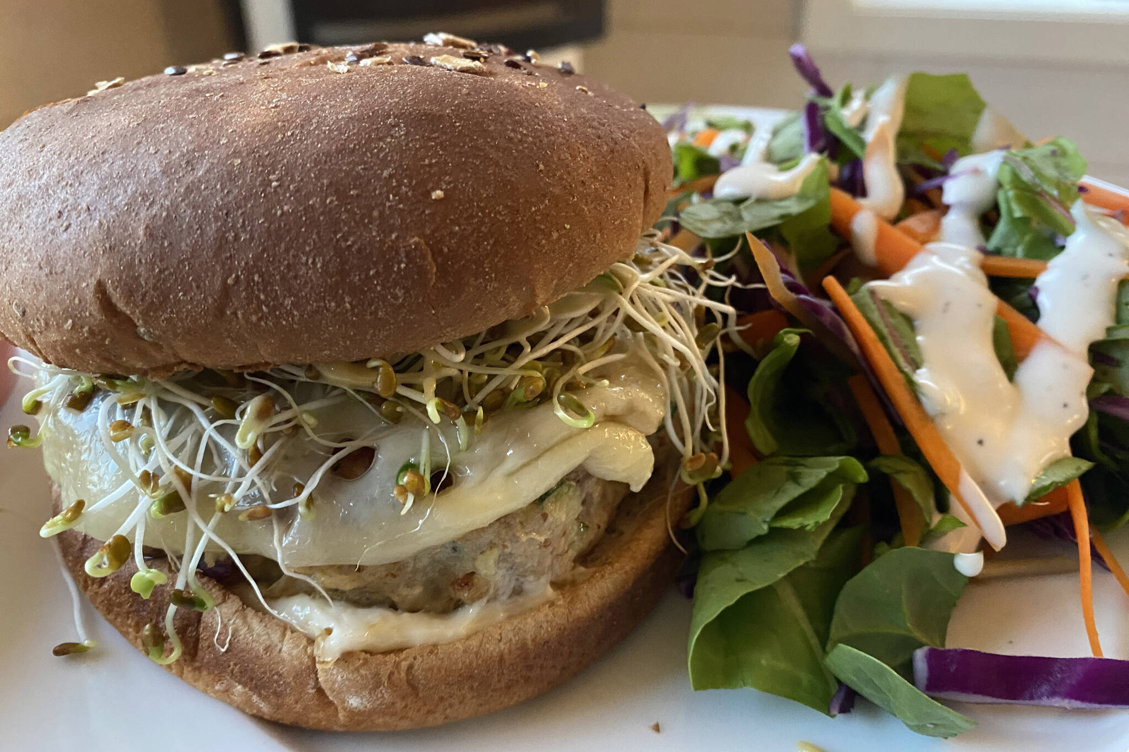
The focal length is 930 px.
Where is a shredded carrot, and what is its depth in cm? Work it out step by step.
Position in the image: (900, 394)
Endpoints: (830, 276), (974, 518)
Size in pixels = √((974 - 830)² + (518 - 276)²) = 282 px
Actual size ≈ 5.6 cm
Depth = focal length · actual size / size in pixels = 930 · 5.6 / 282 = 18.5 cm
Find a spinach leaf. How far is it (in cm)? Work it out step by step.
Position in the image: (786, 627)
Endpoints: (727, 686), (844, 498)
Size in pixels = √((844 - 727)² + (686 - 498)²) = 221 px
Actual size ≈ 3.9 cm
Depth = focal length · actual size / size in pixels = 930 · 3.9 / 221 = 16.4 cm
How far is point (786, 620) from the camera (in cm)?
16.6
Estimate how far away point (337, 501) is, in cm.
15.0
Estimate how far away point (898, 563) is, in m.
0.16
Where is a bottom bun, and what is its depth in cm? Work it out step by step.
Position in the image: (412, 672)
Endpoints: (136, 645), (656, 600)
Size in pixels = √((656 - 136)² + (645 - 600)²) = 522 px
Actual size ≈ 8.5 cm
Depth = focal length · actual size / size in pixels = 930 · 8.5 / 522 = 15.1 cm
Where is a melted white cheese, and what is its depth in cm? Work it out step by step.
Position in the image: (368, 501)
Endpoints: (65, 496), (648, 447)
Size in pixels = √((648 - 65)² + (496 - 447)²) = 585 px
Actual size ≈ 9.4 cm
Depth = focal length · actual size / size in pixels = 930 · 9.4 / 585 = 14.9 cm
